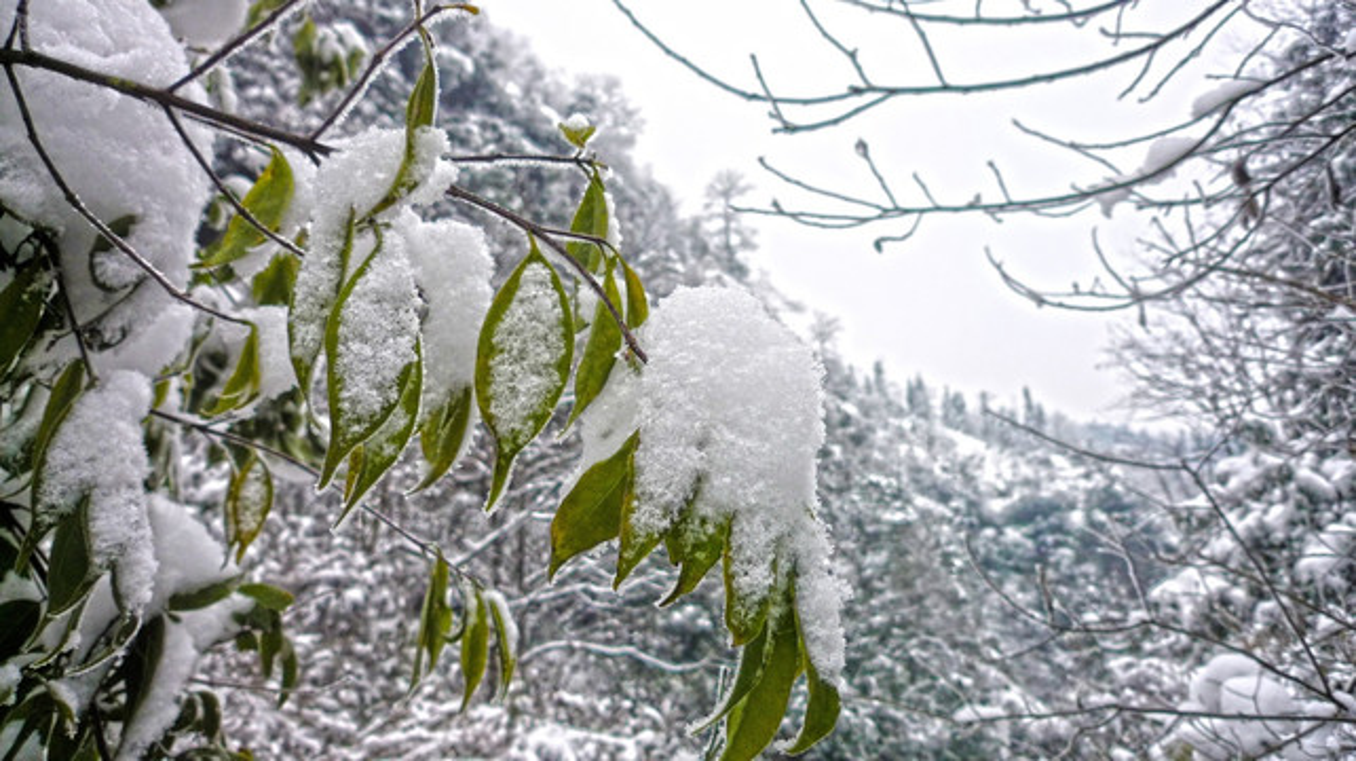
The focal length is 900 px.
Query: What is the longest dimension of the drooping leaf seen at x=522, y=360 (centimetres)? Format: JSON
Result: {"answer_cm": 8.9}
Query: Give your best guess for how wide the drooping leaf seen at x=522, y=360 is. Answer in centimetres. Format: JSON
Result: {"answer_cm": 3.1}
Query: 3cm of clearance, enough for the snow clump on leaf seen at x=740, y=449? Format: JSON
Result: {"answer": false}
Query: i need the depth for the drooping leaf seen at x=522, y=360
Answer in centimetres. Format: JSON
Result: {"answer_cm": 29.6}
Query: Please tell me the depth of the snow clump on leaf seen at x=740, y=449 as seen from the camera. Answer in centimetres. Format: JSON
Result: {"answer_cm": 29.7}
